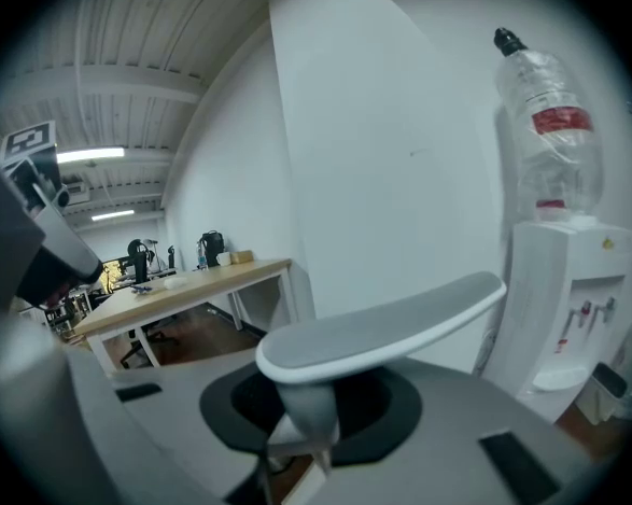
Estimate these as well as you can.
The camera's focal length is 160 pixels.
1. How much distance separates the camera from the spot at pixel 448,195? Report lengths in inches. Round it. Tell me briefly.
Depth: 11 in.
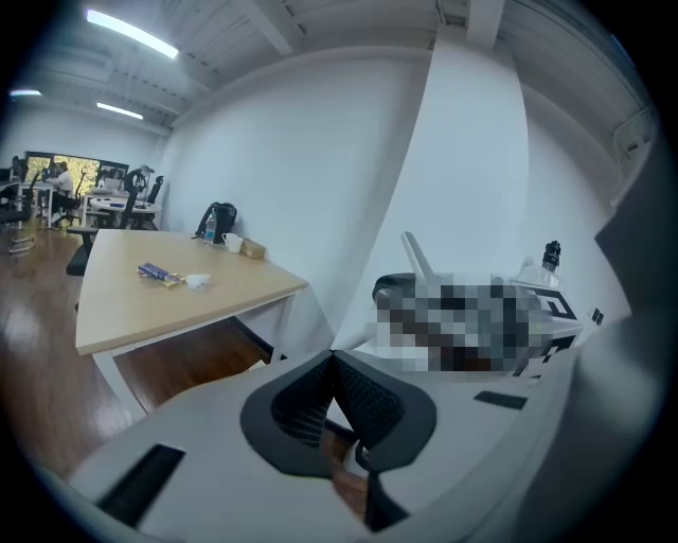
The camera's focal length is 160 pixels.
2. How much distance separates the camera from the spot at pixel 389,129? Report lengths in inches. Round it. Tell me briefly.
Depth: 30 in.
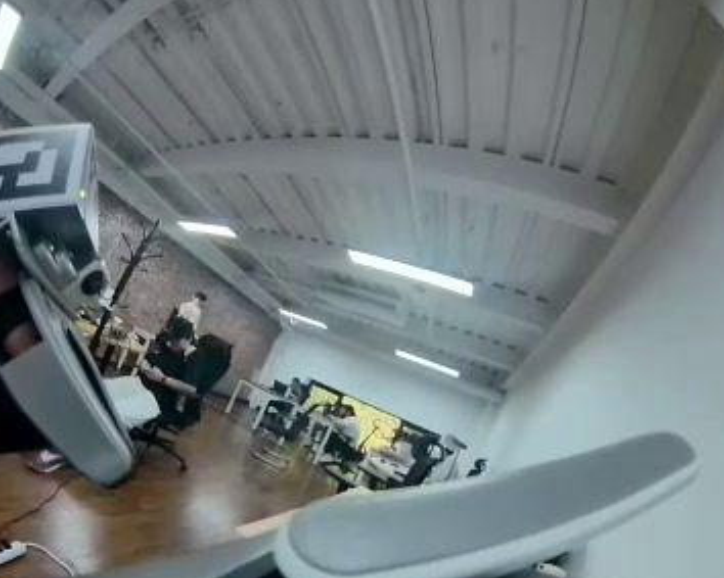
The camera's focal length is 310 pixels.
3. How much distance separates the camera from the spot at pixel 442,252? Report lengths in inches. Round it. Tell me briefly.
Depth: 134 in.
